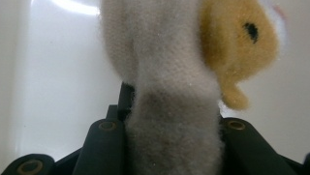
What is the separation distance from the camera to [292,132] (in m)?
0.213

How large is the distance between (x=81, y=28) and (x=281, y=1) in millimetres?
190

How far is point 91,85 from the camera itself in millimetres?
166

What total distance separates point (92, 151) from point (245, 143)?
5.0cm

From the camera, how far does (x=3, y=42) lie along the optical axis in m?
0.151

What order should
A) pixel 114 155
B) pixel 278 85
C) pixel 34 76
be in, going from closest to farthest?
1. pixel 114 155
2. pixel 34 76
3. pixel 278 85

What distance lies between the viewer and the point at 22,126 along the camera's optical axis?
6.01 inches

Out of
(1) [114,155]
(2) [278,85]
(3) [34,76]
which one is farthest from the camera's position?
(2) [278,85]

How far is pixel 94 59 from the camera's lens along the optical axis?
167 millimetres

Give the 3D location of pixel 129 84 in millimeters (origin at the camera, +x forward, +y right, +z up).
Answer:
(97, -12, 1)

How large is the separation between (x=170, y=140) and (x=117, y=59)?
0.143 ft

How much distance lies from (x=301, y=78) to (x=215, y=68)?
188 millimetres

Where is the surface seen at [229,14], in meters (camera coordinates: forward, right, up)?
(0.076, 0.026, 0.025)

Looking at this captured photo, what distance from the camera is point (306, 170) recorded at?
0.213 ft

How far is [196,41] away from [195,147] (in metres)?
0.036

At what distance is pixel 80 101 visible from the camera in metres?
0.164

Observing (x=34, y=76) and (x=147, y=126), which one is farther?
(x=34, y=76)

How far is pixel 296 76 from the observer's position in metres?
0.216

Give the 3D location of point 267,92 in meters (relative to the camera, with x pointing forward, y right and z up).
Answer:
(0.207, 0.108, -0.005)

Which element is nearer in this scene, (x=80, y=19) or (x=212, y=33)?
(x=212, y=33)

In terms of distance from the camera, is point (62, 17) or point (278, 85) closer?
point (62, 17)

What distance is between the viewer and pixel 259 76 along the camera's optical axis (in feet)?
0.672

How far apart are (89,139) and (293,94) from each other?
215 mm
